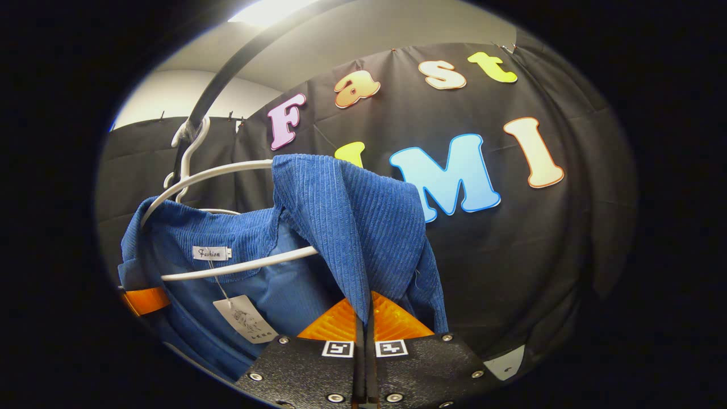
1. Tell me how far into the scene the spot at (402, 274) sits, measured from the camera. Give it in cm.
approx. 13.7 centimeters
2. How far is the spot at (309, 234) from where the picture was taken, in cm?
approx. 12.2 centimeters
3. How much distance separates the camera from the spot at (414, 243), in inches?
approx. 5.5 inches
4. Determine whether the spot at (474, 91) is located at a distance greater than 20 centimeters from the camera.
yes
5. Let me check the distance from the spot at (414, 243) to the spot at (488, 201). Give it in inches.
approx. 20.4 inches
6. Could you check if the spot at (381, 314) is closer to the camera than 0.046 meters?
no
